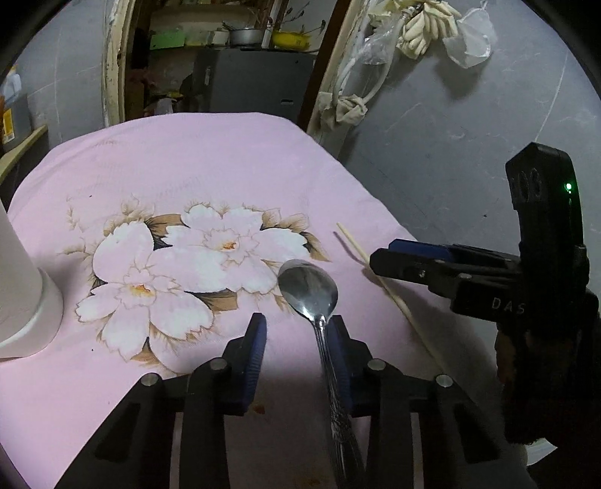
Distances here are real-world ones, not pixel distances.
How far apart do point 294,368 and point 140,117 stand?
161.1 cm

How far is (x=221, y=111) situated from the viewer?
2.781 feet

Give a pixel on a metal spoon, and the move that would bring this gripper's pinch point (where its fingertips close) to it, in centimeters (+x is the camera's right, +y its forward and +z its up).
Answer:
(308, 287), offset (0.8, 1.7, 1.8)

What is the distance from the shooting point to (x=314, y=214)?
0.694 ft

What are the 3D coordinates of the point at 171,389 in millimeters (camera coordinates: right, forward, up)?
(-44, 63, -44)

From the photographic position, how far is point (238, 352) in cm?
8.5

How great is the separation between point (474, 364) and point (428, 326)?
0.07m

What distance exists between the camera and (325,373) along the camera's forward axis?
0.11 meters

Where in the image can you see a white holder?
[22, 293]

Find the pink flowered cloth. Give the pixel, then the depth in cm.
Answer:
(210,169), 21.3 cm

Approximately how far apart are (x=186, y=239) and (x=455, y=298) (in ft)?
0.56

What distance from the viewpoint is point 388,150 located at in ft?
2.23

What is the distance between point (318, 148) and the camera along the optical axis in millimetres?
320

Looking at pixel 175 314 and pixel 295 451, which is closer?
pixel 295 451

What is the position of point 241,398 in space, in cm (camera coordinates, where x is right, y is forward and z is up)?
(-1.7, 6.2, -4.2)

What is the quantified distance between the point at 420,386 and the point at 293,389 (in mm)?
65

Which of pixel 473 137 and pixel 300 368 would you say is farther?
pixel 473 137

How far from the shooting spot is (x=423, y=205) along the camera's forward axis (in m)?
0.62

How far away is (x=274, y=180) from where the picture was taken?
23.0 cm

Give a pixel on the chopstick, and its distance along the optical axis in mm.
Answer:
(397, 299), 163 mm

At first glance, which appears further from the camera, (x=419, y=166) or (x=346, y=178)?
(x=419, y=166)
